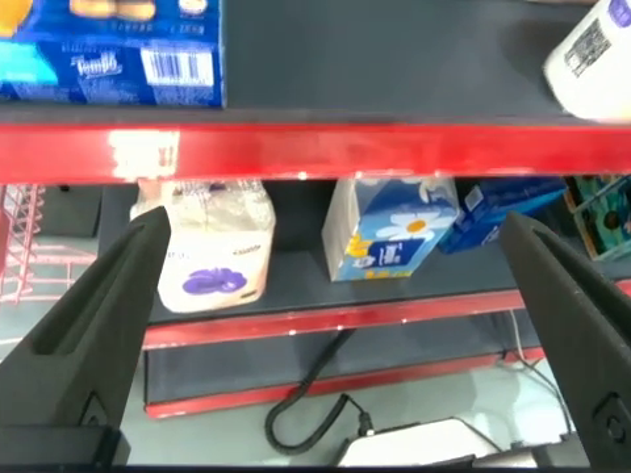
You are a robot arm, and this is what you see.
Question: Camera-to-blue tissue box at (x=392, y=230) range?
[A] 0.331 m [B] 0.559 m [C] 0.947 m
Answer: B

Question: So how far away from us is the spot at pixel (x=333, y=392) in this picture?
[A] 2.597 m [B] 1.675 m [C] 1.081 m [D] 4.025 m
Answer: C

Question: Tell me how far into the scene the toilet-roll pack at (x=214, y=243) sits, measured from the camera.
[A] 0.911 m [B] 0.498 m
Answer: B

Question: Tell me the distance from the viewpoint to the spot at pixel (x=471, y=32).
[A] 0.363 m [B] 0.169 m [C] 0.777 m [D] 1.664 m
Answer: A

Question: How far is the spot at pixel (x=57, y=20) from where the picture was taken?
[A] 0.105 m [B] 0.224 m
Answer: B

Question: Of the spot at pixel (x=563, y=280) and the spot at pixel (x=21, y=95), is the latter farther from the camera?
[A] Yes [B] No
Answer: A

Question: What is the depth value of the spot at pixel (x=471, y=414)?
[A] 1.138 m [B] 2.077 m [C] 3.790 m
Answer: A

